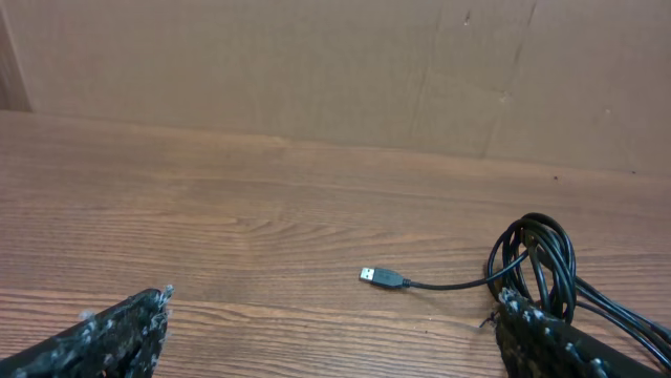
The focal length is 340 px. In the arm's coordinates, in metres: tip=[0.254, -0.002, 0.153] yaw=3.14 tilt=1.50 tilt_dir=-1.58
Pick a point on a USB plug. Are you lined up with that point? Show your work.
USB plug: pixel (380, 276)
Spot straight below the gripper: below the picture
Offset right in the picture ~ 0.062 m
Offset up in the picture ~ 0.178 m
Picture right, in the arm's axes = (cos(yaw), sin(yaw)) = (cos(3.14), sin(3.14)) = (-1.000, 0.002)
Picture up, in the arm's axes = (-sin(yaw), cos(yaw)) = (-0.002, -1.000)
Move = offset right * picture right + offset up * picture up = 0.062 * (-1.000, 0.002) + 0.178 * (-0.002, -1.000) = (-0.062, -0.178) m
Goal = tip + move = (0.254, -0.002) + (-0.062, -0.178) = (0.192, -0.180) m
Distance to move = sqrt((-0.062)**2 + (-0.178)**2) = 0.188 m
Lined up (within 0.02 m)? 0.188 >= 0.02, so no
